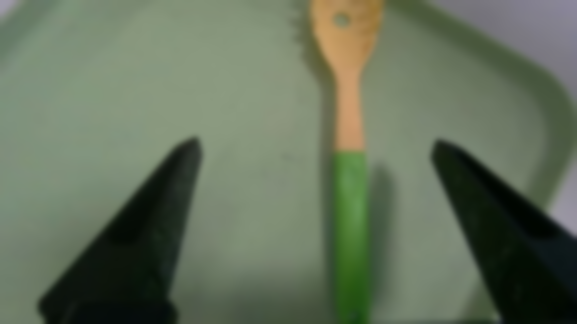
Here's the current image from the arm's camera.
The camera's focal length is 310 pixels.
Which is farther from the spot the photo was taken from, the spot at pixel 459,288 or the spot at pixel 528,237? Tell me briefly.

Farther: the spot at pixel 459,288

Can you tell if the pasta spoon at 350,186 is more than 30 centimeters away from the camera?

no

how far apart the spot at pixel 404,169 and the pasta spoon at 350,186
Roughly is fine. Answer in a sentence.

I get 3 centimeters.

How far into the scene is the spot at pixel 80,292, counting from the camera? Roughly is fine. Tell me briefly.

Approximately 6 centimeters.

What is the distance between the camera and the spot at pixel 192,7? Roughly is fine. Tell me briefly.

17 centimeters, roughly.

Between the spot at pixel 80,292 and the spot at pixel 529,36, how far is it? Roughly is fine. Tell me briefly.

About 23 centimeters.

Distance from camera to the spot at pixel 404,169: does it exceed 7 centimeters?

yes

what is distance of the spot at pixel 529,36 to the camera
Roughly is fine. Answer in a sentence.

The depth is 17 centimeters.

